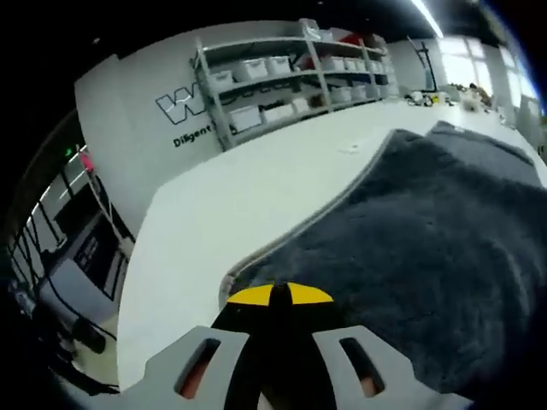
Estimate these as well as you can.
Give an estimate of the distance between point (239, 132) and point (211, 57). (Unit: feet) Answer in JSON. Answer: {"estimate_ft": 3.9}
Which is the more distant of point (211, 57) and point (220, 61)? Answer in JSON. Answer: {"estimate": "point (220, 61)"}
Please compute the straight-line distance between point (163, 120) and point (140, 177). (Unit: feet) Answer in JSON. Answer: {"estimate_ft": 2.9}
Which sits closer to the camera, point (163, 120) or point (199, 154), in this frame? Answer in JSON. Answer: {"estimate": "point (163, 120)"}
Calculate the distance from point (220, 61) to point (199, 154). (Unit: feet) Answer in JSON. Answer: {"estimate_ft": 4.9}
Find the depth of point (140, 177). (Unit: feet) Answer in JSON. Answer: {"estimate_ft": 6.6}
